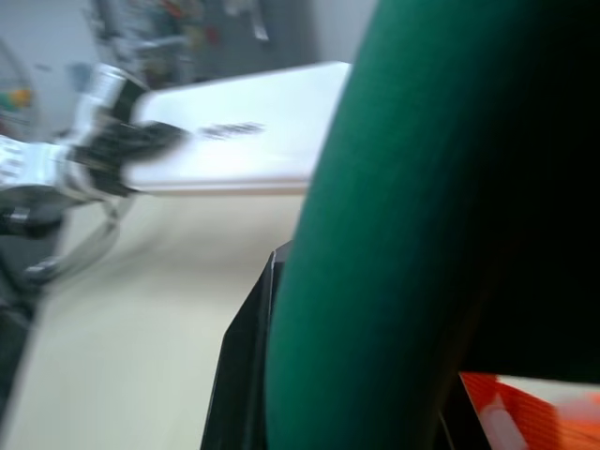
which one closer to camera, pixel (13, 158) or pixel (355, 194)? Pixel (355, 194).
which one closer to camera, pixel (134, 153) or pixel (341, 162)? Pixel (341, 162).
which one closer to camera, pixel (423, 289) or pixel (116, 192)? Pixel (423, 289).
